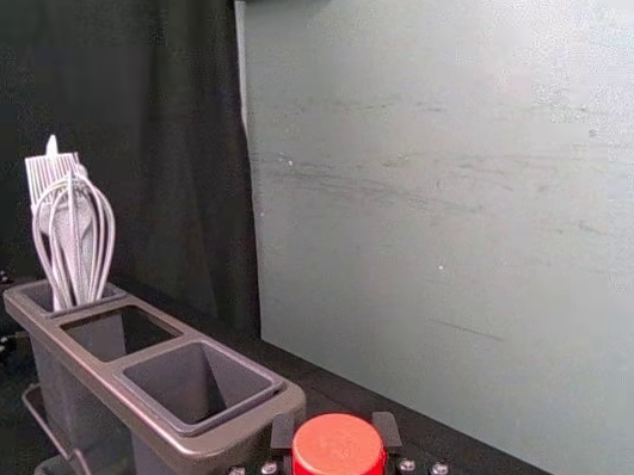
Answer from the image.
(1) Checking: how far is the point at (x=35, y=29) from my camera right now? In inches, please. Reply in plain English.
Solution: The camera sees the point at (x=35, y=29) at a depth of 29 inches.
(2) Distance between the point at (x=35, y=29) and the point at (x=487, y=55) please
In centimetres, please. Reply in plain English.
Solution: As the crow flies, the point at (x=35, y=29) to the point at (x=487, y=55) is 69 centimetres.
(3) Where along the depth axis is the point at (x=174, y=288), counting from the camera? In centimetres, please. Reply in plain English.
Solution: From the viewpoint of this photo, the point at (x=174, y=288) is 98 centimetres away.
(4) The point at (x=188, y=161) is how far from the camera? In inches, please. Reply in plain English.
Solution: The camera sees the point at (x=188, y=161) at a depth of 37 inches.
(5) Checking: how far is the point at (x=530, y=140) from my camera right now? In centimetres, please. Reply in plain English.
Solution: The point at (x=530, y=140) sits 61 centimetres from the camera.
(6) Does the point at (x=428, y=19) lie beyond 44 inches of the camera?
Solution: no
